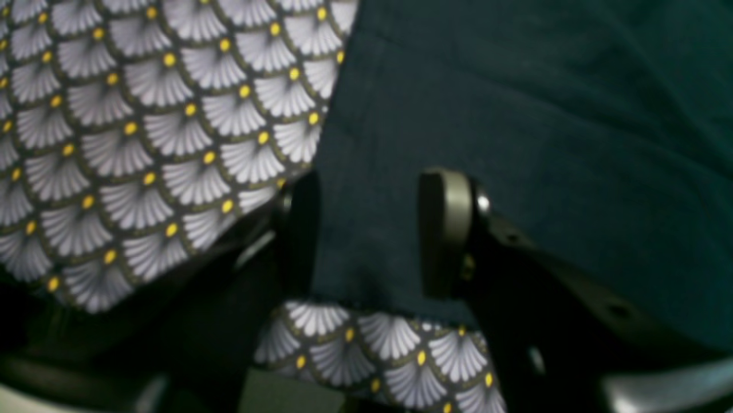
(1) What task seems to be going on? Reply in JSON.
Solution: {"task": "handling or arranging fabric"}
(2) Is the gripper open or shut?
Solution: Open
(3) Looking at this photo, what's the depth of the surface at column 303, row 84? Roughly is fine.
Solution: about 7 inches
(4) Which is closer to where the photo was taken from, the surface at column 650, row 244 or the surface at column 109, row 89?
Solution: the surface at column 109, row 89
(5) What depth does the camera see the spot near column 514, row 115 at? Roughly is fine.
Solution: about 7 inches
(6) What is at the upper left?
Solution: Fabric with a fan pattern and yellow dots
